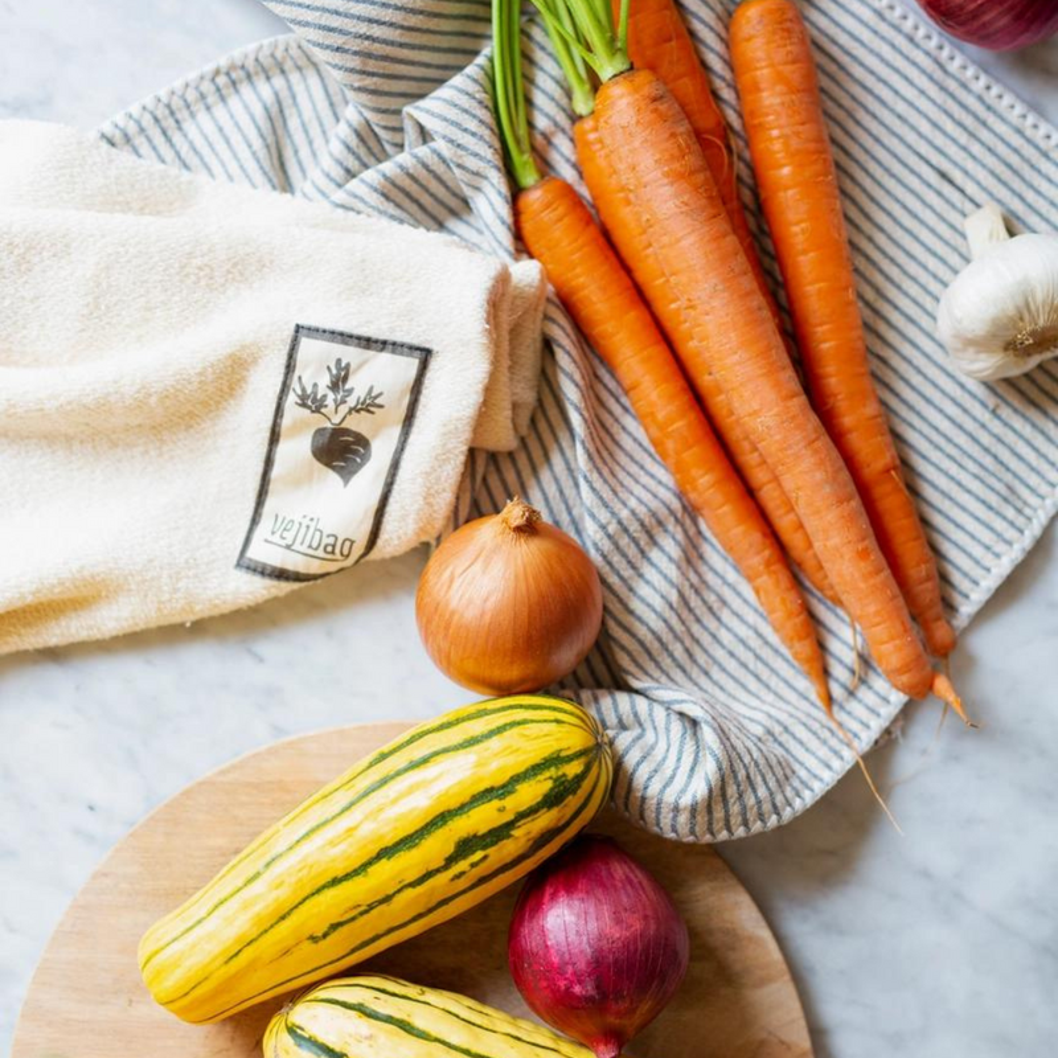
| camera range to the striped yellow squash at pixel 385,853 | 0.58 meters |
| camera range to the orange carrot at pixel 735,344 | 0.64 meters |
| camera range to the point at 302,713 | 0.66 meters |
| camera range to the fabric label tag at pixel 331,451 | 0.63 meters |
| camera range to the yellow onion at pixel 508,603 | 0.59 meters |
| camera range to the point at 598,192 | 0.64 meters |
